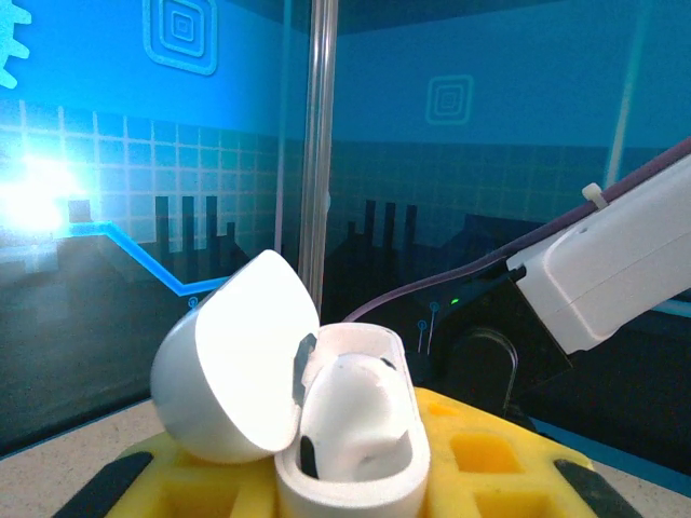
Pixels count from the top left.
Estimate the camera-relative 3D coordinates of the earbud. Units: mm. Axes: x right, y down, z forward.
(2, 26, 71)
Give the lid's coordinates in the camera frame, in mm, with axes x right, y down, z forward.
(-16, 12, 75)
